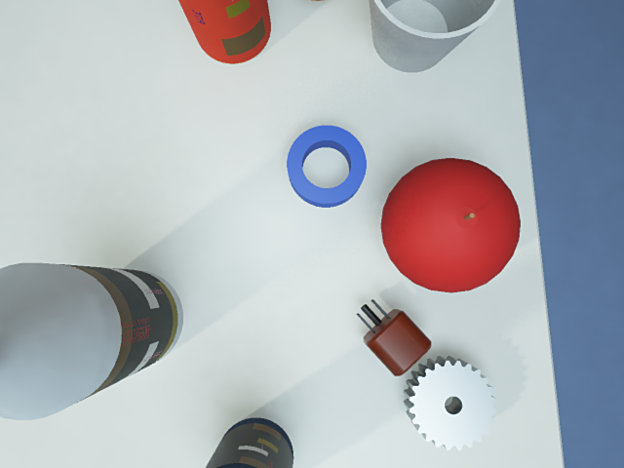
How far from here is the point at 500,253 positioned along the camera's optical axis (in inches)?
11.72

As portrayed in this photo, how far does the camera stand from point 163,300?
1.053ft

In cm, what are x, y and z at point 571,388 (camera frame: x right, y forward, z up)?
(50.6, 104.5, -30.1)

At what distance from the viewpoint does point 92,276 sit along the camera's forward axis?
0.24 metres

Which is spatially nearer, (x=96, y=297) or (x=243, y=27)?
(x=96, y=297)

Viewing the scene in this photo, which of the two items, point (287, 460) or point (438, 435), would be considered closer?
point (287, 460)

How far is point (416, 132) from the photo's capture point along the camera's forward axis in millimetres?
372

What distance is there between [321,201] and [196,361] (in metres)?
0.14

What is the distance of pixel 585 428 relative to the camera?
3.407 ft

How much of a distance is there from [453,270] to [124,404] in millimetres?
230

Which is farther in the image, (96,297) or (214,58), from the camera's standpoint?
(214,58)

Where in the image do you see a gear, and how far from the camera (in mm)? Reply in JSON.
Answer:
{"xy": [459, 411], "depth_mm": 333}

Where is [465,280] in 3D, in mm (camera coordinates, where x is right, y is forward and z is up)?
(87, 302, -26)

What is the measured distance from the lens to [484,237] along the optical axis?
291mm

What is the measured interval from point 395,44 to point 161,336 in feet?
0.73

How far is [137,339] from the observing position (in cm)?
26.6

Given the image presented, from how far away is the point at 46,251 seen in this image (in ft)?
1.20

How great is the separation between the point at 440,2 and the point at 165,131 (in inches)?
8.25
